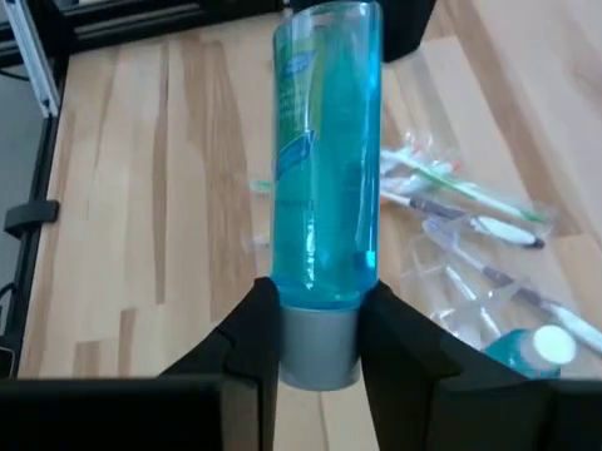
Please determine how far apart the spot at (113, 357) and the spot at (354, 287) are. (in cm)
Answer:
About 33.8 centimeters, straight-line.
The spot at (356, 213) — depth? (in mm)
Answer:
The spot at (356, 213) sits about 94 millimeters away.
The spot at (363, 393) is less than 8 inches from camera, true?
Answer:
No
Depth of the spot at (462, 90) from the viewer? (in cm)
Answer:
Looks like 45.4 centimeters.
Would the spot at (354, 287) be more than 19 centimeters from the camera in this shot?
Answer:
No
